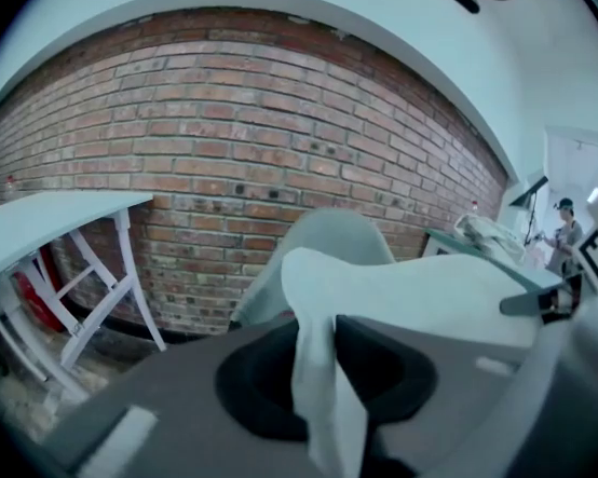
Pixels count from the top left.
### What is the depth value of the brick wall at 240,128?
43.6 cm.

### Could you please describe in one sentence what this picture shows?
A wide-angle view shows a brick wall with a white-topped table on the left, a pale rounded seat back in the middle, pale cloth-like material across dark gripper parts in front, and a person in a cap at the far right.

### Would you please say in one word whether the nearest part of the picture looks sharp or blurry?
Blurry

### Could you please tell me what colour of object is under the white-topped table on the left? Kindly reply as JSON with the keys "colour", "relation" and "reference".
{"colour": "red", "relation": "under", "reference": "white-topped table"}

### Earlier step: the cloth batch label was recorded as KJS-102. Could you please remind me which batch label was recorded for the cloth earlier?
The recorded batch label was KJS-102.

